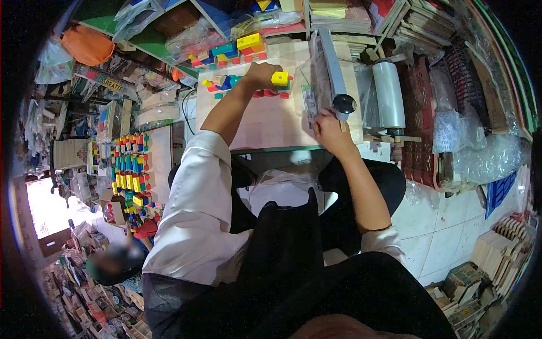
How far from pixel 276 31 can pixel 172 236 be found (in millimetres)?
659

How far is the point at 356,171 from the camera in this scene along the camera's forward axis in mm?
347

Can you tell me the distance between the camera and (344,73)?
48.6 centimetres

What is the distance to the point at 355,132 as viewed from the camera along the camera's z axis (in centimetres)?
51.0

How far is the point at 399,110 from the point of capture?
0.53 meters

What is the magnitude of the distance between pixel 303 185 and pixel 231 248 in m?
0.70

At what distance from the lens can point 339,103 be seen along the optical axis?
319 millimetres

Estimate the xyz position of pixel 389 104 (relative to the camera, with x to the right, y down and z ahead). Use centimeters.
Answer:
(44.2, -26.7, 55.2)

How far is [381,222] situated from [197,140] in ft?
1.32

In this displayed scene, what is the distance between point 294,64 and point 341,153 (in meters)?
0.39

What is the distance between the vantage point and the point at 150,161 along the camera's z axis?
0.78m

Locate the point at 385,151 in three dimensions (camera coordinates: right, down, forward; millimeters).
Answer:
(560, -106, 788)

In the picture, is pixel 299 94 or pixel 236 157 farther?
pixel 236 157

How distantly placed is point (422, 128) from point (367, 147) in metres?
0.32

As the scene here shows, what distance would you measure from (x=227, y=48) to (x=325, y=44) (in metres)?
0.34

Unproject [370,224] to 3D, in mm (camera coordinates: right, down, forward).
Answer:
(200, 116, 327)

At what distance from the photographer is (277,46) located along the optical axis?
1.743 feet

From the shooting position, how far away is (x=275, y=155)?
35.12 inches

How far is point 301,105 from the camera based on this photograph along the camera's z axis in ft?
1.76

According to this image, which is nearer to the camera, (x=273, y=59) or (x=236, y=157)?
(x=273, y=59)
